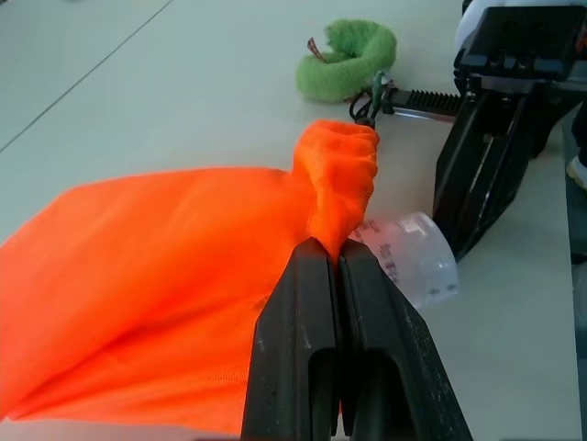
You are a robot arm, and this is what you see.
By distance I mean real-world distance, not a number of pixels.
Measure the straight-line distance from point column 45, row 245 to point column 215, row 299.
about 3.9 inches
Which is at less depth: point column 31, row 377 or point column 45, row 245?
point column 31, row 377
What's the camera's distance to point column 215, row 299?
about 4.7 inches
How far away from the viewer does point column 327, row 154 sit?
about 4.7 inches
